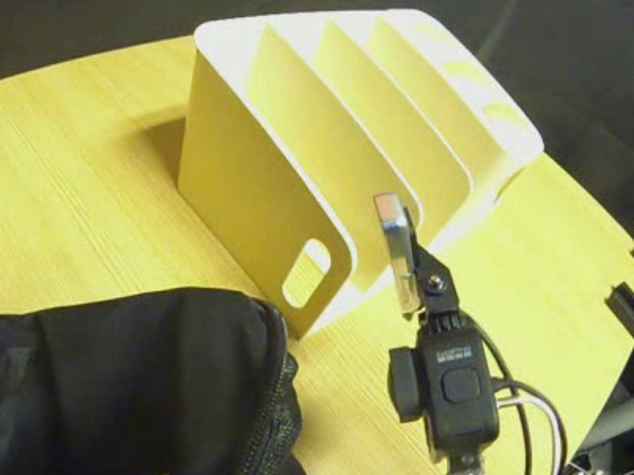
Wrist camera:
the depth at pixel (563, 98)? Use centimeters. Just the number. 96.5
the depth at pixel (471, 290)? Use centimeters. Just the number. 55.1
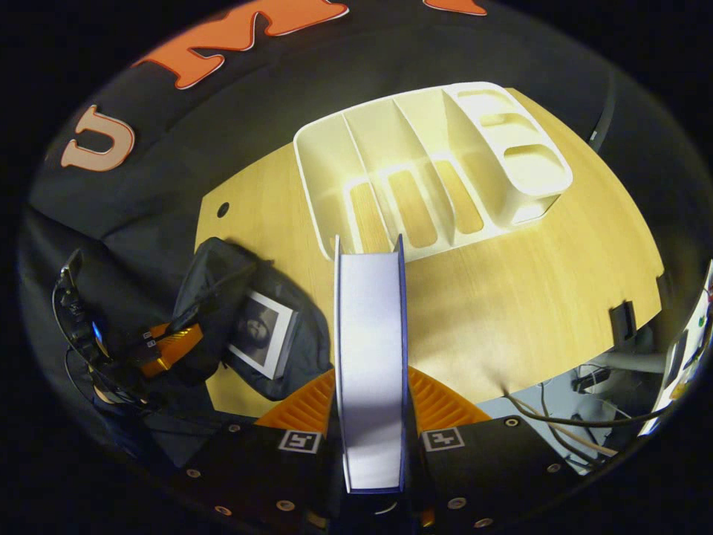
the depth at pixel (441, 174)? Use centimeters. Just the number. 40.2
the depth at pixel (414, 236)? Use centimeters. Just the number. 39.1
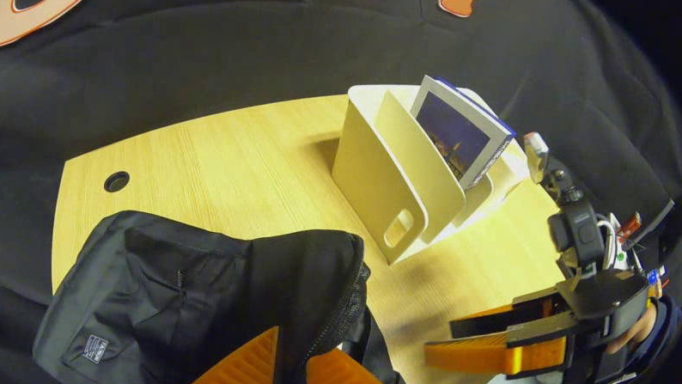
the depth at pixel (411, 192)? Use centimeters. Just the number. 33.4
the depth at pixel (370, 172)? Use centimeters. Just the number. 40.2
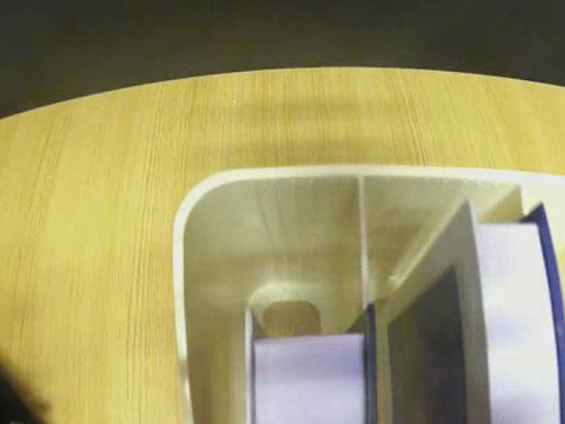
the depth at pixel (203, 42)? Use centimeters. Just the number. 40.4
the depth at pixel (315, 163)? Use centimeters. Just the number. 42.1
